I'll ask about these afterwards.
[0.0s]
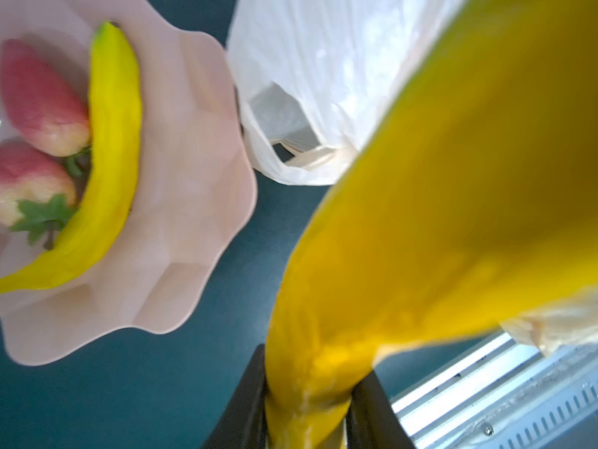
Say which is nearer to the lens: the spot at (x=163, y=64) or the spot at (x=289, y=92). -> the spot at (x=289, y=92)
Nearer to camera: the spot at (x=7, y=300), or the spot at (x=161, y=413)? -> the spot at (x=7, y=300)
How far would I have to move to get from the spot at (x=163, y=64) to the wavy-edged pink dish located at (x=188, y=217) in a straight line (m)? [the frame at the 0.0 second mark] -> 0.113 m
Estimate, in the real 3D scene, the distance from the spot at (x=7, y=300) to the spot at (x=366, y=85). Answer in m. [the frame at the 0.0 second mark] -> 0.275 m
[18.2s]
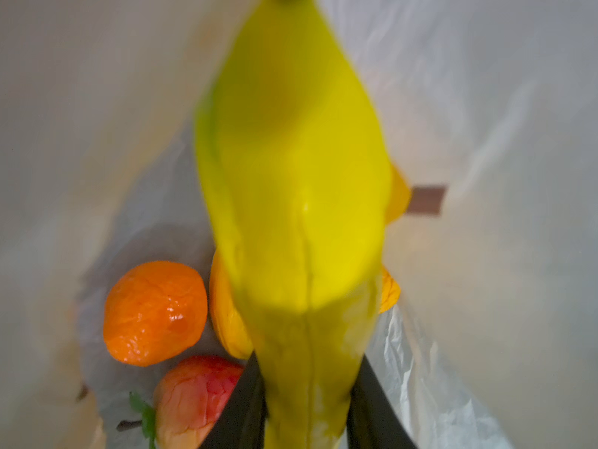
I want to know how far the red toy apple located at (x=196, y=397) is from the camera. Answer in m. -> 0.152 m
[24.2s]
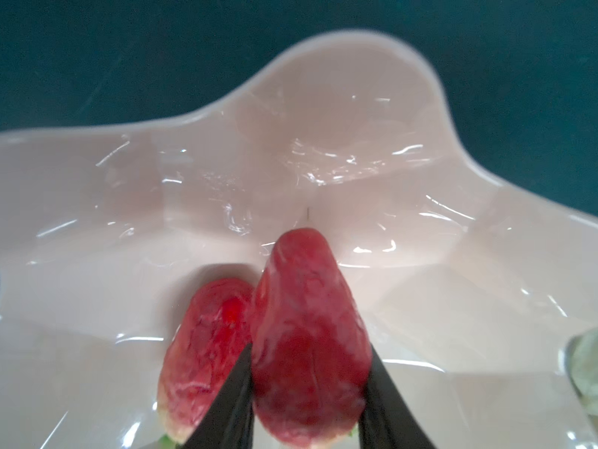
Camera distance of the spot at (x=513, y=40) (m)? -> 0.107 m
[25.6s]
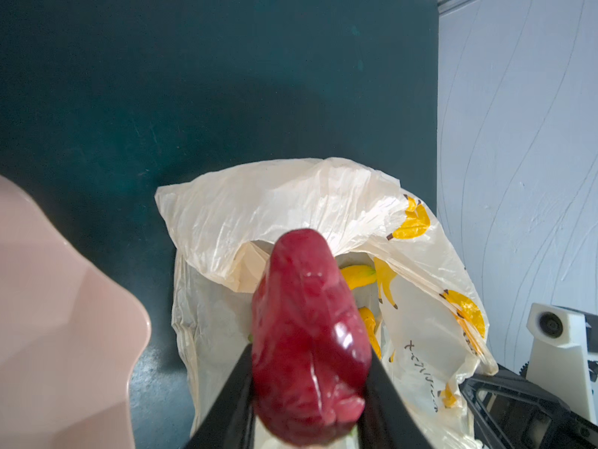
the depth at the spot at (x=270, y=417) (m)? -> 0.080 m
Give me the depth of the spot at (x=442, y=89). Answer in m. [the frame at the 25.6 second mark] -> 0.595 m
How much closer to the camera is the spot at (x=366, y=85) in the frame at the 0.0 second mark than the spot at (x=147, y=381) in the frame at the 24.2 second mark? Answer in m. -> 0.038 m
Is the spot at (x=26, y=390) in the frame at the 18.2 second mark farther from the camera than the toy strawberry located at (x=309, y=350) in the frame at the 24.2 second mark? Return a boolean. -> true
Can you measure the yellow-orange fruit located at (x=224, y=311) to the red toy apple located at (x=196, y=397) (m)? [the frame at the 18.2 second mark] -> 0.047 m
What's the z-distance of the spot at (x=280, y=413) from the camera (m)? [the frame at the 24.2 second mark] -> 0.074 m
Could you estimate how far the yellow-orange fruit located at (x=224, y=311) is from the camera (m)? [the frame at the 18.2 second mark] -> 0.164 m
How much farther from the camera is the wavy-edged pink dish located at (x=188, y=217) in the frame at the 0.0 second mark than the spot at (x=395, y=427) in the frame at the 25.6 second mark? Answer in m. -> 0.153 m
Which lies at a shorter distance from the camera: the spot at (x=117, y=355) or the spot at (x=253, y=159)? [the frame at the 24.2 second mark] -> the spot at (x=253, y=159)
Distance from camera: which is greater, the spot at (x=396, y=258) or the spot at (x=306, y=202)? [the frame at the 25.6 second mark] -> the spot at (x=396, y=258)
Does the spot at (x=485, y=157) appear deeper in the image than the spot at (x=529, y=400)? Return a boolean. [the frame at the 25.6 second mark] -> true
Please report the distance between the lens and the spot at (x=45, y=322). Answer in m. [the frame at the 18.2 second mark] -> 0.154 m
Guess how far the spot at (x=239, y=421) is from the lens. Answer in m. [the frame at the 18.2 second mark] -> 0.064 m
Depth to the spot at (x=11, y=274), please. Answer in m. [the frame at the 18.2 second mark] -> 0.147 m
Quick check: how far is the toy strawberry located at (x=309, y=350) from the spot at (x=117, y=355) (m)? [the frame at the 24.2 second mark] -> 0.116 m
